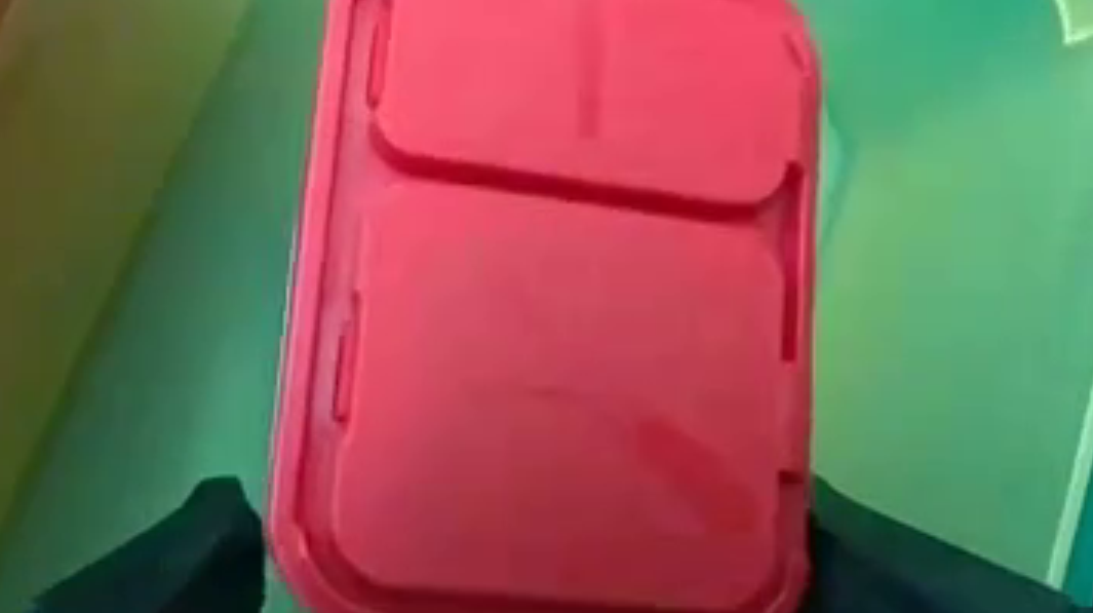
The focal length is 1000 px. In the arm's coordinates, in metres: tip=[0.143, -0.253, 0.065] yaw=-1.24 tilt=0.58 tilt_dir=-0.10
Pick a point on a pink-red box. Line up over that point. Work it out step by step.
Pink-red box: pixel (549, 291)
Where the gripper would land: (511, 532)
Offset right in the picture: about -0.006 m, after correcting for the viewing angle (in raw pixels, the point is right of the landing spot)
Offset up in the picture: about 0.021 m
Picture right, in the arm's axes = (cos(yaw), sin(yaw)) = (cos(-1.24), sin(-1.24)) = (0.325, -0.946)
Picture up, in the arm's axes = (-sin(yaw), cos(yaw)) = (0.946, 0.325)
Move = offset right * picture right + offset up * picture up = -0.006 * (0.325, -0.946) + 0.021 * (0.946, 0.325) = (0.018, 0.013) m
Target = tip + move = (0.143, -0.253) + (0.018, 0.013) = (0.161, -0.240) m
Length of the move = sqrt(0.018^2 + 0.013^2) = 0.022 m
Lined up already (within 0.02 m)? 0.022 >= 0.02, so no
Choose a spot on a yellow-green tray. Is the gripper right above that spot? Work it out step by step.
Yellow-green tray: pixel (996, 137)
Where the gripper would land: (511, 532)
Offset right in the picture: about 0.084 m
Offset up in the picture: about 0.059 m
Picture right, in the arm's axes = (cos(yaw), sin(yaw)) = (cos(-1.24), sin(-1.24)) = (0.325, -0.946)
Picture up, in the arm's axes = (-sin(yaw), cos(yaw)) = (0.946, 0.325)
Move = offset right * picture right + offset up * picture up = 0.084 * (0.325, -0.946) + 0.059 * (0.946, 0.325) = (0.083, -0.060) m
Target = tip + move = (0.143, -0.253) + (0.083, -0.060) = (0.226, -0.313) m
Length of the move = sqrt(0.083^2 + (-0.060)^2) = 0.102 m
Lined up (within 0.02 m)? 0.102 >= 0.02, so no
